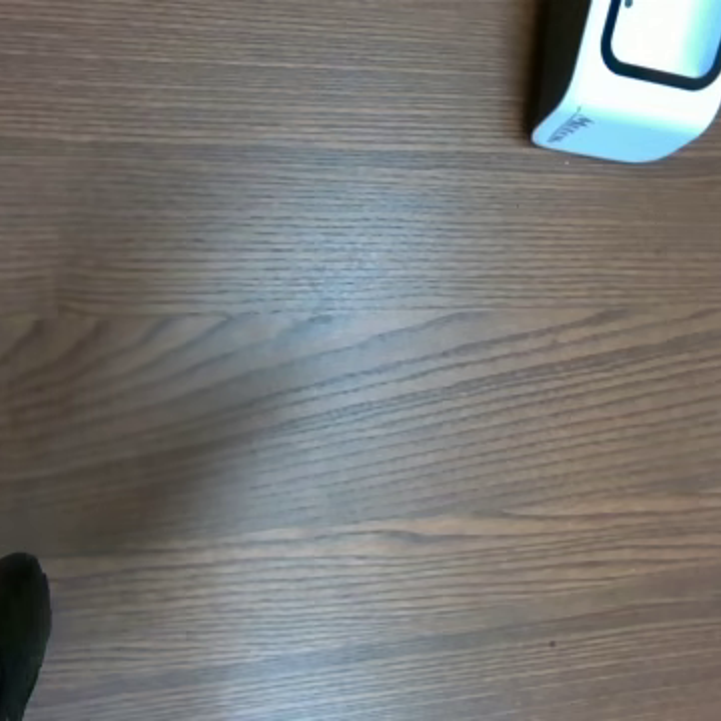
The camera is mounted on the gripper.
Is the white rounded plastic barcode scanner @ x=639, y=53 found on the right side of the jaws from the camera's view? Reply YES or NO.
YES.
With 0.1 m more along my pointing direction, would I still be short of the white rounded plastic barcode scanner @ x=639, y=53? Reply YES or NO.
YES.
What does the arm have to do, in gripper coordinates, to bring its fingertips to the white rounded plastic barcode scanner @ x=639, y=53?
Right 0.130 m, up 0.069 m and forward 0.290 m.
